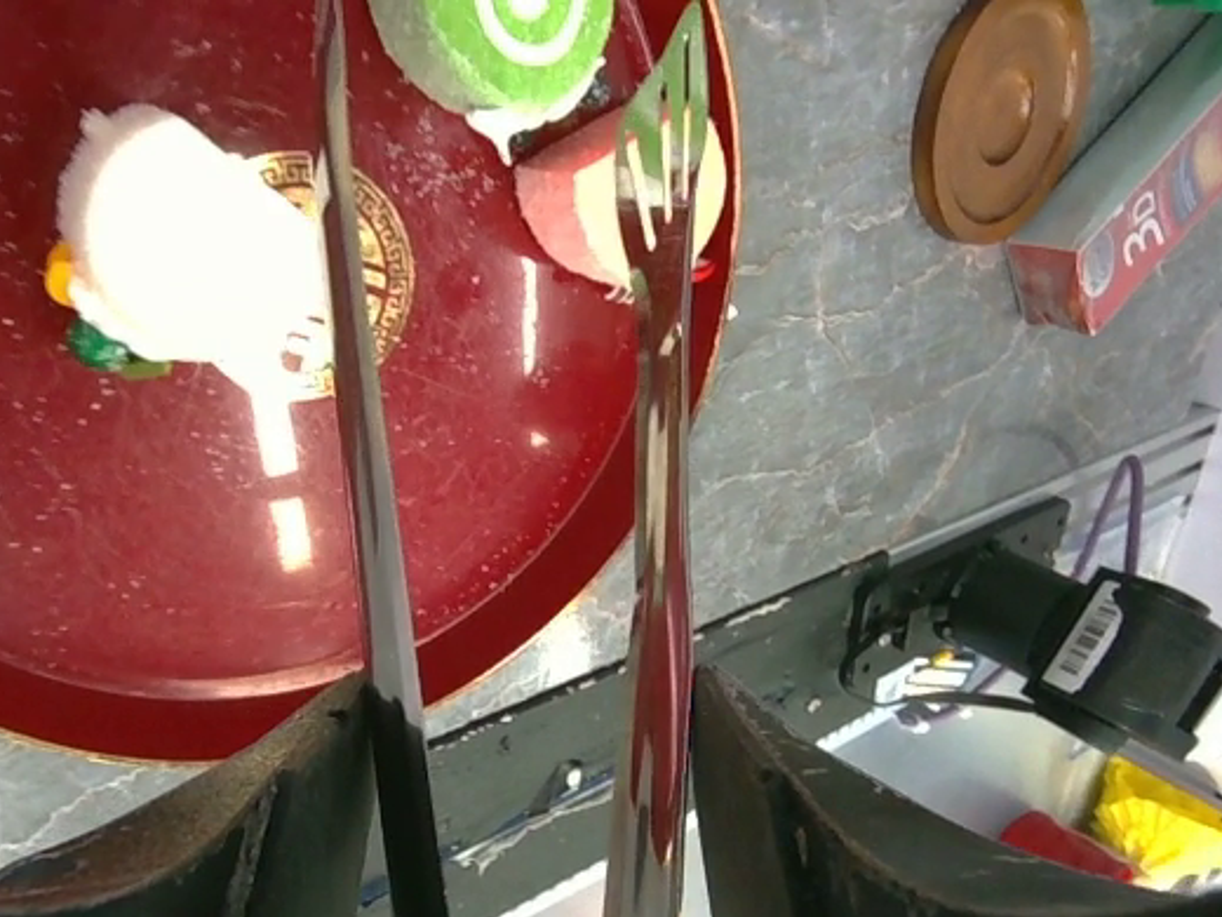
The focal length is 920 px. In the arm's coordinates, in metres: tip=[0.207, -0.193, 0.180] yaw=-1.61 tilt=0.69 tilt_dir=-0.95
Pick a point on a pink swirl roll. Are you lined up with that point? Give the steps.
Pink swirl roll: at (591, 208)
Going straight down, the gripper lands at: (229, 426)
Gap right in the picture ≈ 0.107 m
Gap up in the picture ≈ 0.058 m
Picture right, in the arm's axes = (cos(yaw), sin(yaw)) = (cos(-1.61), sin(-1.61)) = (-0.039, -0.999)
Picture up, in the arm's axes = (-sin(yaw), cos(yaw)) = (0.999, -0.039)
Move = gap right · picture right + gap up · picture up = 0.107 · (-0.039, -0.999) + 0.058 · (0.999, -0.039) = (0.054, -0.109) m
New position = tip + move = (0.207, -0.193) + (0.054, -0.109) = (0.261, -0.302) m
Length of the move = √(0.054² + (-0.109)²) = 0.122 m
Lined up (within 0.02 m)? 0.122 ≥ 0.02, so no
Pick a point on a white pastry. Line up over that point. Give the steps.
White pastry: at (191, 236)
Going straight down, the gripper lands at: (229, 426)
Gap right in the picture ≈ -0.011 m
Gap up in the picture ≈ 0.058 m
Picture right, in the arm's axes = (cos(yaw), sin(yaw)) = (cos(-1.61), sin(-1.61)) = (-0.039, -0.999)
Picture up, in the arm's axes = (-sin(yaw), cos(yaw)) = (0.999, -0.039)
Move = gap right · picture right + gap up · picture up = -0.011 · (-0.039, -0.999) + 0.058 · (0.999, -0.039) = (0.058, 0.009) m
New position = tip + move = (0.207, -0.193) + (0.058, 0.009) = (0.265, -0.184) m
Length of the move = √(0.058² + 0.009²) = 0.059 m
Lined up before moving (within 0.02 m)? 0.059 ≥ 0.02, so no
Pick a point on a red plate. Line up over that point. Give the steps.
Red plate: at (62, 588)
Going straight down, the gripper lands at: (229, 426)
Gap right in the picture ≈ -0.053 m
Gap up in the picture ≈ -0.040 m
Picture right, in the arm's axes = (cos(yaw), sin(yaw)) = (cos(-1.61), sin(-1.61)) = (-0.039, -0.999)
Picture up, in the arm's axes = (-sin(yaw), cos(yaw)) = (0.999, -0.039)
Move = gap right · picture right + gap up · picture up = -0.053 · (-0.039, -0.999) + (-0.040) · (0.999, -0.039) = (-0.038, 0.055) m
New position = tip + move = (0.207, -0.193) + (-0.038, 0.055) = (0.169, -0.138) m
Length of the move = √((-0.038)² + 0.055²) = 0.067 m
Lined up before moving (within 0.02 m)? 0.067 ≥ 0.02, so no
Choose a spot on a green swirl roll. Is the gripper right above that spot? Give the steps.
Green swirl roll: at (489, 43)
Going straight down, the gripper lands at: (229, 426)
Gap right in the picture ≈ 0.071 m
Gap up in the picture ≈ 0.100 m
Picture right, in the arm's axes = (cos(yaw), sin(yaw)) = (cos(-1.61), sin(-1.61)) = (-0.039, -0.999)
Picture up, in the arm's axes = (-sin(yaw), cos(yaw)) = (0.999, -0.039)
Move = gap right · picture right + gap up · picture up = 0.071 · (-0.039, -0.999) + 0.100 · (0.999, -0.039) = (0.097, -0.075) m
New position = tip + move = (0.207, -0.193) + (0.097, -0.075) = (0.304, -0.268) m
Length of the move = √(0.097² + (-0.075)²) = 0.123 m
Lined up (within 0.02 m)? 0.123 ≥ 0.02, so no
